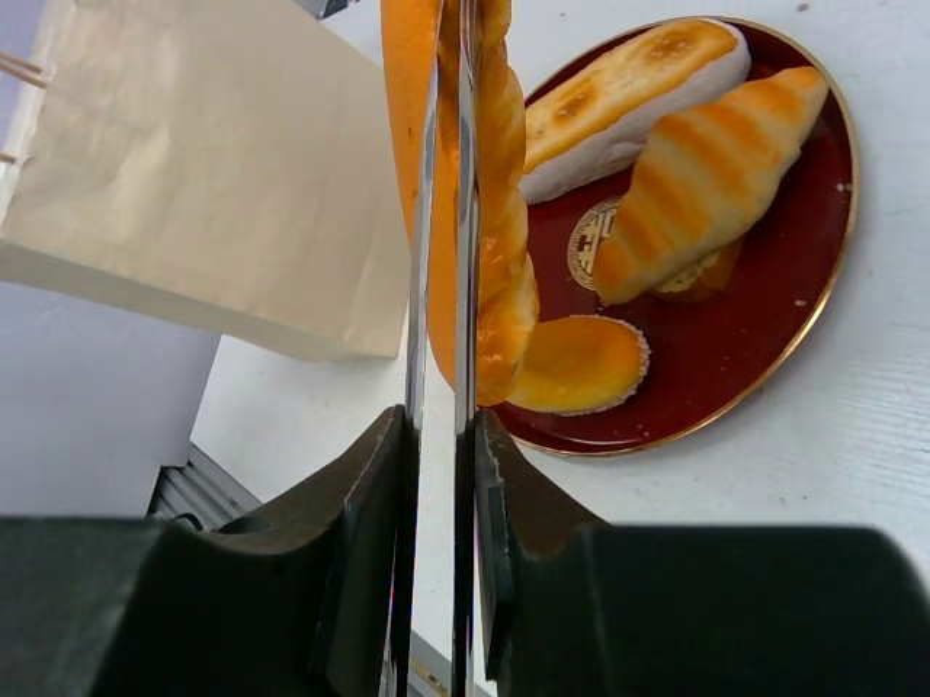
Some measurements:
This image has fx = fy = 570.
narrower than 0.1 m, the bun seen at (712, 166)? yes
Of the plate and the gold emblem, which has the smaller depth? the plate
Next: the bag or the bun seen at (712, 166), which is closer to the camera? the bun
